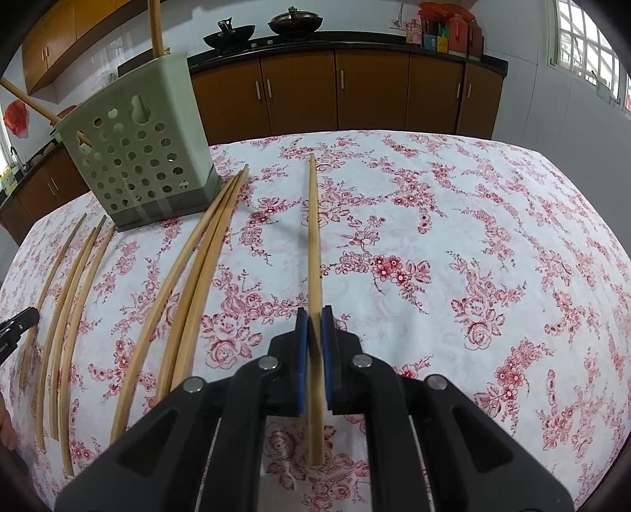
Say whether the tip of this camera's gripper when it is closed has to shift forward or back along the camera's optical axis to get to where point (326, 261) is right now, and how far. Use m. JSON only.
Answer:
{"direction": "forward", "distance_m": 0.028}

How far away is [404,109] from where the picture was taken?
115.5 cm

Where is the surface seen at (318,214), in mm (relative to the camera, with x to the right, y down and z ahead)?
(3, -33, 187)

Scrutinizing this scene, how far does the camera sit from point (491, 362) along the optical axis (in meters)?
0.101

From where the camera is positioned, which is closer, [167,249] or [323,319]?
[323,319]

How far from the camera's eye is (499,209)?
18.6cm

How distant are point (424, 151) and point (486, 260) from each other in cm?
17.8

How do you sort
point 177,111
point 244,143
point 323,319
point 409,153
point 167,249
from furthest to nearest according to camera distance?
1. point 244,143
2. point 409,153
3. point 167,249
4. point 177,111
5. point 323,319

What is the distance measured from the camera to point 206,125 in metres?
1.113

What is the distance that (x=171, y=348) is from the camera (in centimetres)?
11.6

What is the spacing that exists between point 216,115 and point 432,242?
1.348 meters

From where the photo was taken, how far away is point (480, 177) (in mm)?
225

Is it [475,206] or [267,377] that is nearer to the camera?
[267,377]

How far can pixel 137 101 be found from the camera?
11.2 cm

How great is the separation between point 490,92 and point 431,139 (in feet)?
4.970

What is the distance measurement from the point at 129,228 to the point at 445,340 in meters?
0.288

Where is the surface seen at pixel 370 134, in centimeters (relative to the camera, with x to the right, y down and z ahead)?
(7.7, -16.8, 29.5)

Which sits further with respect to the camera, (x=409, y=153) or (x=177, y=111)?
(x=409, y=153)

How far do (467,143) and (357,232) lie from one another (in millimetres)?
283

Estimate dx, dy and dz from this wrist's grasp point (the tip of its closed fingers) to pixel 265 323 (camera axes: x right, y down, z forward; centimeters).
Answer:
(-2.9, 0.1, 0.2)

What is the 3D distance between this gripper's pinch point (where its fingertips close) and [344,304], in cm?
2.0

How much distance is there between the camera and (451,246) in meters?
0.158

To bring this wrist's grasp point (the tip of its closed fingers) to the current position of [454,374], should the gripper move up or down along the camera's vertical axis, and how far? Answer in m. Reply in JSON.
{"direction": "down", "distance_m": 0.026}

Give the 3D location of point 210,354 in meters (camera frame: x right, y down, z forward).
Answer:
(-0.058, 0.054, 0.119)

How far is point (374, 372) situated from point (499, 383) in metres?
0.091

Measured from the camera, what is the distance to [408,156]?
24.9 centimetres

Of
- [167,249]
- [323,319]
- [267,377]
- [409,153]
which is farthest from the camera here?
[409,153]
